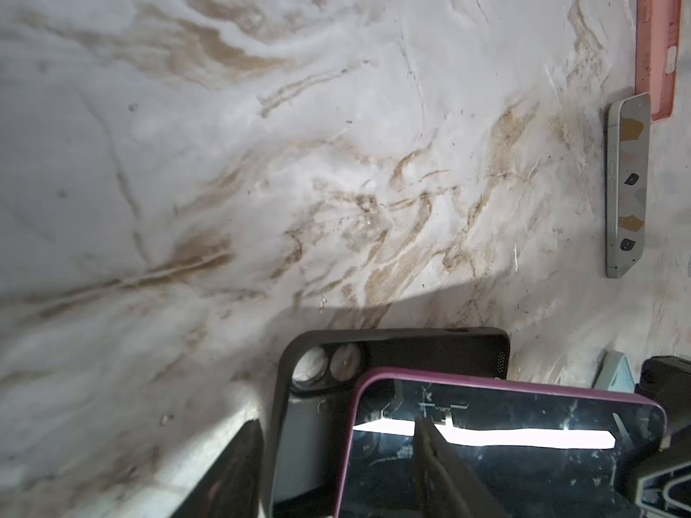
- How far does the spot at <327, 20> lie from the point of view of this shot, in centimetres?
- 11.4 cm
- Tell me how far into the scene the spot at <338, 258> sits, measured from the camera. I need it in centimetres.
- 12.3 cm
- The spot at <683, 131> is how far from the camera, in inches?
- 14.9 in
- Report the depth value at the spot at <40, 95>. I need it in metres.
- 0.074 m
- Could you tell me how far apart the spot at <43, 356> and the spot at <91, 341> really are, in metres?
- 0.010 m
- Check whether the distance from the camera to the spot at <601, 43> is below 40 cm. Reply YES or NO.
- YES
